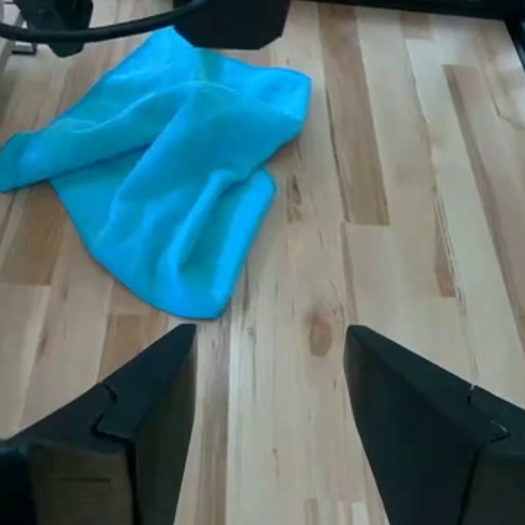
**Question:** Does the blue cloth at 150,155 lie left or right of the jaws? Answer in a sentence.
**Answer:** Relative to the end effector, the blue cloth at 150,155 falls on the left.

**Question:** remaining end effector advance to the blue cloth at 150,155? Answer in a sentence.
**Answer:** Projected onto the approach axis, the distance from the fingertips to the blue cloth at 150,155 comes to 28.5 cm.

